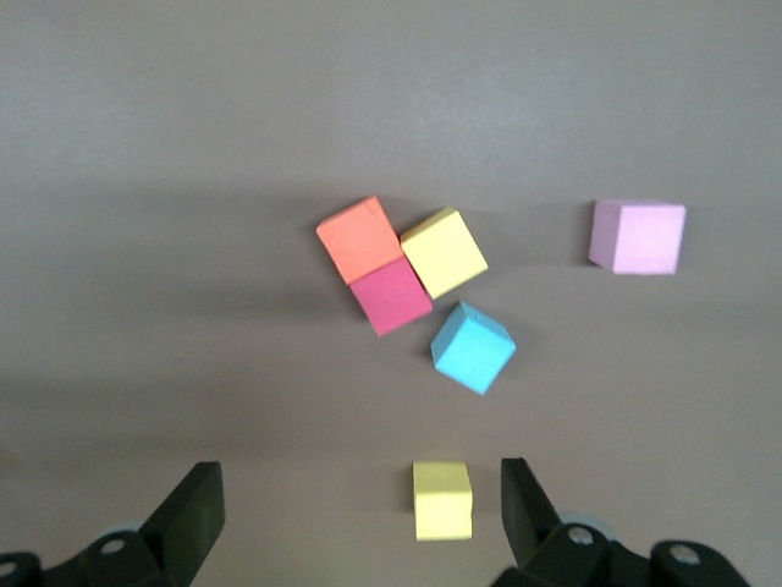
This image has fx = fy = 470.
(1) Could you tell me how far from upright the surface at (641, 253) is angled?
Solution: 89°.
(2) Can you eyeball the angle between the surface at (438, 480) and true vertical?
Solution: 4°.
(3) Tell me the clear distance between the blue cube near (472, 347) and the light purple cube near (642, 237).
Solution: 11 cm.
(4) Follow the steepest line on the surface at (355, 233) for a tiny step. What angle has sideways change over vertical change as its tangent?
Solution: 89°.
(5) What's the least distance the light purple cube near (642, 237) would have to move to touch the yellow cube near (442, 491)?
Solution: 28 cm.
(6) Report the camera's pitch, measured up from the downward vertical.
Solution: 16°.
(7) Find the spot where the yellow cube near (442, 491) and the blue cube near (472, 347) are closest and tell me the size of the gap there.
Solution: 12 cm.
